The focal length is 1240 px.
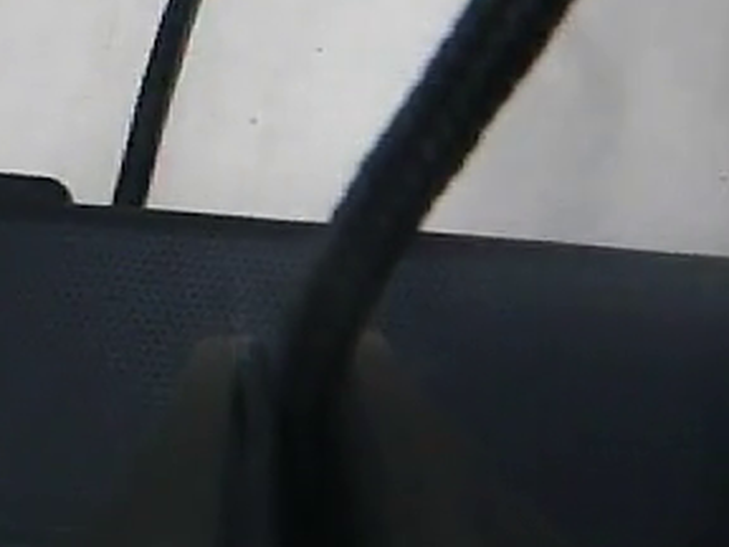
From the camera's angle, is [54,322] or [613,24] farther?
[613,24]

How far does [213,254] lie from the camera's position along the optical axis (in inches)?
8.91

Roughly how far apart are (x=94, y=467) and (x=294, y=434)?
126mm

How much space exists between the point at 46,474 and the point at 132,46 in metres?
0.129

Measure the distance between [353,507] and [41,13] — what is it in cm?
25.2

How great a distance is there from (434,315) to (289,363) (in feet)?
0.388

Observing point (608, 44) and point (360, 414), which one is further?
point (608, 44)

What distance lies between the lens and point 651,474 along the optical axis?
0.217m

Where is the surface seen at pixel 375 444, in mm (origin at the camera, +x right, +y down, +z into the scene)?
(1, 12, 93)

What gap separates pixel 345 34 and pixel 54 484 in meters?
0.138

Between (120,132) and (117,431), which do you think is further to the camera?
(120,132)

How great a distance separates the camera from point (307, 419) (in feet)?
0.327

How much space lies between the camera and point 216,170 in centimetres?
29.5

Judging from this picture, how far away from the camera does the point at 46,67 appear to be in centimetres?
30.6

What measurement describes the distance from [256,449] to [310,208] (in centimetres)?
20.0

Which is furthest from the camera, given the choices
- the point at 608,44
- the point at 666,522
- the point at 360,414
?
the point at 608,44

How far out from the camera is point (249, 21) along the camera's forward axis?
30.6 cm

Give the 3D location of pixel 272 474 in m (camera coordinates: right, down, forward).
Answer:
(-0.007, 0.015, 0.093)

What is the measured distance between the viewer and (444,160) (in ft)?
0.317

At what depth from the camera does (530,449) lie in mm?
218

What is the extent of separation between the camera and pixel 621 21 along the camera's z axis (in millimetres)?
300

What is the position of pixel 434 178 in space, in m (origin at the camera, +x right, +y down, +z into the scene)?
(0.005, -0.007, 0.098)

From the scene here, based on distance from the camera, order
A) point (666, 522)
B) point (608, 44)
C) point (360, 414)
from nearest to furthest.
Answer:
1. point (360, 414)
2. point (666, 522)
3. point (608, 44)
